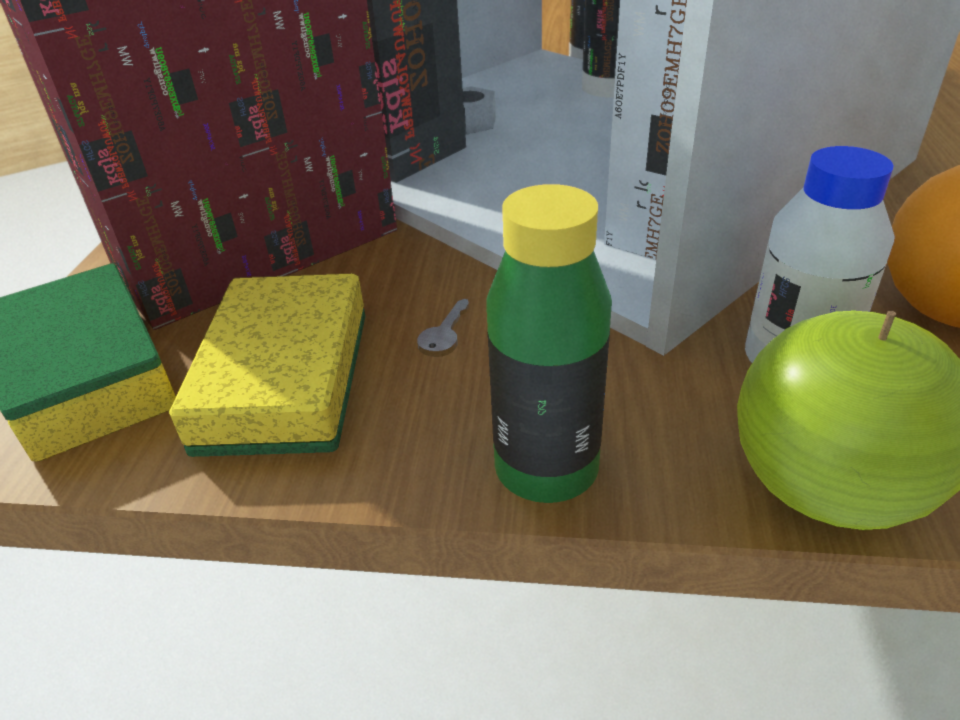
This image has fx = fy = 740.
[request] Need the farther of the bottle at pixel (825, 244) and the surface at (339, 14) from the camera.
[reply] surface at (339, 14)
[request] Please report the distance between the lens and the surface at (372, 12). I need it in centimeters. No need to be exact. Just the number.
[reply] 43
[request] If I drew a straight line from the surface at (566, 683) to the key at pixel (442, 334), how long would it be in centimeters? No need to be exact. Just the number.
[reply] 85
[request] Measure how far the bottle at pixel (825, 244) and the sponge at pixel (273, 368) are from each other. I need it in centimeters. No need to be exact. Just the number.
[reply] 23
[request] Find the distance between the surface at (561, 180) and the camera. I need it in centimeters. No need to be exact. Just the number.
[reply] 48
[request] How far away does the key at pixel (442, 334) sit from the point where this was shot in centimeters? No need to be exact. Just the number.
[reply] 37
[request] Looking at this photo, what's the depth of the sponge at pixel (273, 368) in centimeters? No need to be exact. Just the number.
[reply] 32
